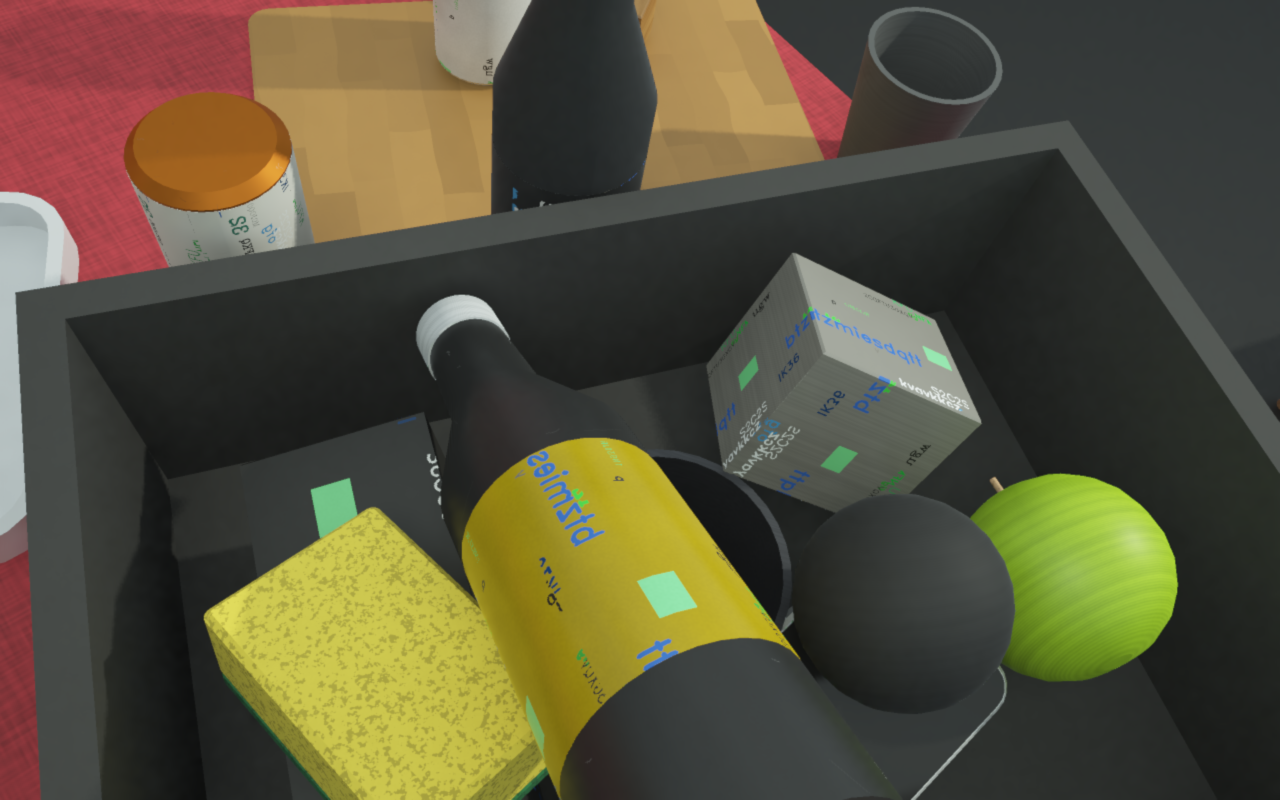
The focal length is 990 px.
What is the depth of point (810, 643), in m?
0.30
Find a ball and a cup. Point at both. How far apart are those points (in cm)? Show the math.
Ball: at (903, 603), depth ≈ 27.6 cm
Cup: at (925, 67), depth ≈ 52.1 cm
Offset in the image plane ≈ 24.4 cm
Depth offset = 52.1 - 27.6 = 24.5 cm
Distance = √(offset in the image plane² + depth offset²) = √(24.4² + 24.5²) = 34.6 cm
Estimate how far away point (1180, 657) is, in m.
0.40
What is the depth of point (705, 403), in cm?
46.1
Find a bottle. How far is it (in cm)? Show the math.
Pixel: (618, 598)
Opposite edges: (506, 669), (702, 526)
Span in the image = √((702 - 506)² + (669 - 526)²) = 243 px
Physical span ≈ 5.6 cm
Distance = focal length × physical span / span in the image = 990 × 5.6 / 243 = 22.8 cm
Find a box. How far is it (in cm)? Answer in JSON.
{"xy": [835, 391], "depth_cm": 33.4}
